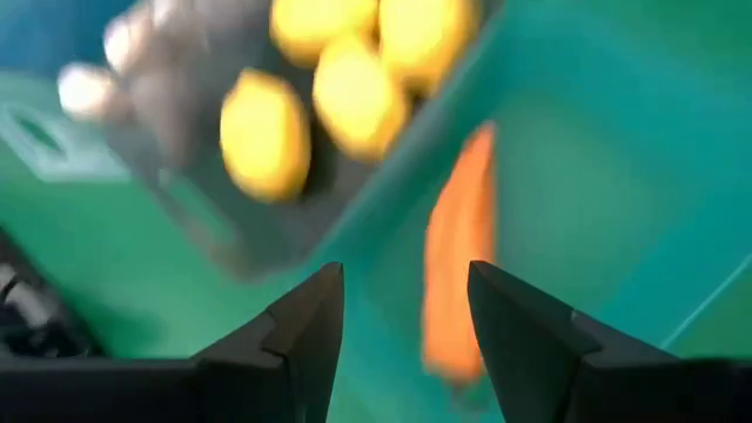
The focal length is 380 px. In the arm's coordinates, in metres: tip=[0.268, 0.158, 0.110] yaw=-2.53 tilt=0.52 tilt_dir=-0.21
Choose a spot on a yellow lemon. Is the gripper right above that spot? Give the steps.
Yellow lemon: pixel (309, 21)
Spot straight below the gripper: (472, 246)
Offset right in the picture ≈ -0.086 m
Offset up in the picture ≈ 0.131 m
Picture right, in the arm's axes = (cos(yaw), sin(yaw)) = (cos(-2.53), sin(-2.53)) = (-0.819, -0.574)
Picture up, in the arm's axes = (-sin(yaw), cos(yaw)) = (0.574, -0.819)
Move = offset right × picture right + offset up × picture up = -0.086 × (-0.819, -0.574) + 0.131 × (0.574, -0.819) = (0.146, -0.058) m
Goal = tip + move = (0.268, 0.158) + (0.146, -0.058) = (0.414, 0.100) m
Length of the move = √(0.146² + (-0.058)²) = 0.157 m
Lined up (within 0.02 m)? 0.157 ≥ 0.02, so no
